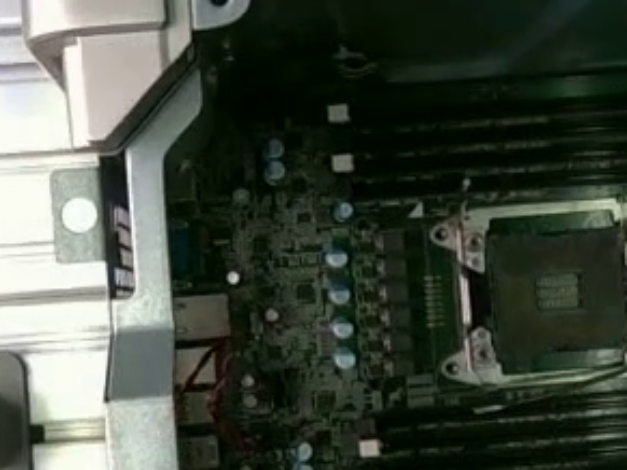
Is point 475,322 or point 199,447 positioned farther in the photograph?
point 475,322

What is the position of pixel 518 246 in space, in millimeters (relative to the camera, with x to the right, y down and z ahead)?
(85, 5, 360)

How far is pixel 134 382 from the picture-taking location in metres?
0.20

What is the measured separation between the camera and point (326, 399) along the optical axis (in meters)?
0.35

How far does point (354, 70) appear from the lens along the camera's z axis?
33.8 centimetres

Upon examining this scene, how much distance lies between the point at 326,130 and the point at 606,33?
0.364 ft

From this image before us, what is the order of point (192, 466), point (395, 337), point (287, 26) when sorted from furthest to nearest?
point (395, 337), point (192, 466), point (287, 26)

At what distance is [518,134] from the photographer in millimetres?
366

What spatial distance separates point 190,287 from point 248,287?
25 millimetres

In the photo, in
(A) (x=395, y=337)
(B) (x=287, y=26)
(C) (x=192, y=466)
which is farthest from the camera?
(A) (x=395, y=337)

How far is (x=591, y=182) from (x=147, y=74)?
0.727ft

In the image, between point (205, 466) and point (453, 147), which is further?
point (453, 147)

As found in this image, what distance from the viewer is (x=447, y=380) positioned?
35.5cm

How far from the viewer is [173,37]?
21.1 centimetres

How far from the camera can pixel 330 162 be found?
13.90 inches

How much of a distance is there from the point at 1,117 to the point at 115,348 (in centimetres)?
19.9

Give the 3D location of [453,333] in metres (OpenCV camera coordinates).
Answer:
(0.058, 0.041, 0.356)

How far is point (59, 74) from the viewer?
230 mm

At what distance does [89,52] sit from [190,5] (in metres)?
0.03

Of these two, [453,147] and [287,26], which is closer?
[287,26]

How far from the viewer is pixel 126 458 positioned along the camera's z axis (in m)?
0.20

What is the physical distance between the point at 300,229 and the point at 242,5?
0.504 ft

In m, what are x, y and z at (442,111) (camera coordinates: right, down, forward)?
(0.053, -0.051, 0.364)
